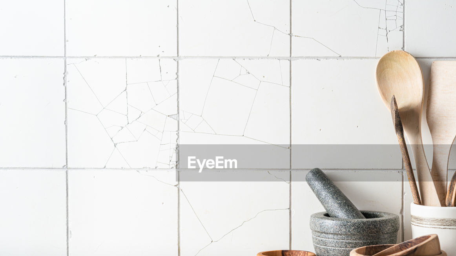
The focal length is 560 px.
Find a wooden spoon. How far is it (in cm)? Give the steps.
Pixel: (410, 107)
Opposite edges: (393, 51), (432, 205)
Span in the image = √((432 - 393)² + (205 - 51)²) = 159 px
True span ≈ 22.9 cm
Depth = focal length × true span / span in the image = 560 × 22.9 / 159 = 80.7 cm
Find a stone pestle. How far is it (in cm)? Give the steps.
Pixel: (331, 196)
Opposite edges: (308, 172), (353, 218)
Span in the image = √((353 - 308)² + (218 - 172)²) = 64 px
True span ≈ 8.9 cm
Depth = focal length × true span / span in the image = 560 × 8.9 / 64 = 77.9 cm
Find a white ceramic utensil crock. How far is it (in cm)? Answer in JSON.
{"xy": [454, 240], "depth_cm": 73.1}
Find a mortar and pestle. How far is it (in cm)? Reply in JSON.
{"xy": [344, 229], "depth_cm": 73.8}
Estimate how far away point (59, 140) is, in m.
0.835
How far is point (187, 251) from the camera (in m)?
0.834
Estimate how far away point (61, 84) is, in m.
0.834
